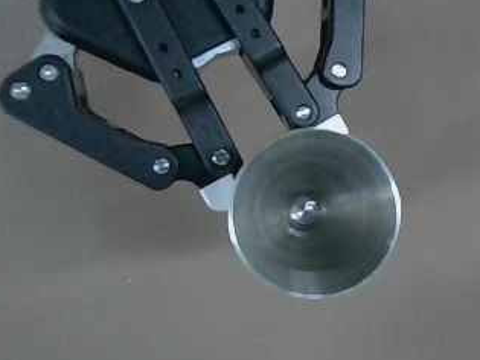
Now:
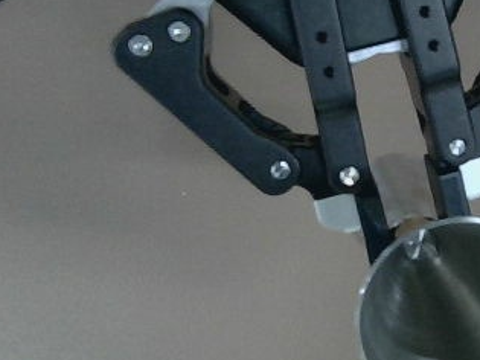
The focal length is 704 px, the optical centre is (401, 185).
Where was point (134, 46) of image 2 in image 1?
[15, 91]
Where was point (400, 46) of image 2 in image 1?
[233, 45]
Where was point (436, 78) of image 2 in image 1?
[266, 59]
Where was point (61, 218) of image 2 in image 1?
[15, 338]
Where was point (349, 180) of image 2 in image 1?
[222, 161]
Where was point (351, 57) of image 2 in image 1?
[195, 62]
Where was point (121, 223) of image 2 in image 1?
[71, 326]
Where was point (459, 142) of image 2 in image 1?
[304, 109]
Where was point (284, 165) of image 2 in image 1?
[163, 161]
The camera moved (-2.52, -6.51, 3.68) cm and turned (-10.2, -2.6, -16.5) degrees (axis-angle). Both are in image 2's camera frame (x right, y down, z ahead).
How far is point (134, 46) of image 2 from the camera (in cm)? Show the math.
Match in image 1: (15, 91)
Lens distortion: small
With the camera's turn undone = (15, 91) rotated by (10.2, 2.6, 16.5) degrees = (97, -143)
Disparity in y = -143 - 46 = -189 px
Pixels from centre = -143 - 185 = -328 px
Depth = (focal length · move down - pixels from centre · move ahead) / disparity = (704 · (-6.51) - (-328) · 3.68) / (-189) = (-4583.04 - (-1207.04)) / (-189) = -3376 / (-189) = 17.9 cm
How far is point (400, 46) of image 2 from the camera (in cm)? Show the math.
Match in image 1: (233, 45)
Lens distortion: small
With the camera's turn undone = (233, 45) rotated by (10.2, 2.6, 16.5) degrees = (325, -129)
Disparity in y = -129 - 46 = -175 px
Pixels from centre = -129 - 185 = -314 px
Depth = (focal length · move down - pixels from centre · move ahead) / disparity = (704 · (-6.51) - (-314) · 3.68) / (-175) = (-4583.04 - (-1155.52)) / (-175) = -3427.52 / (-175) = 19.6 cm
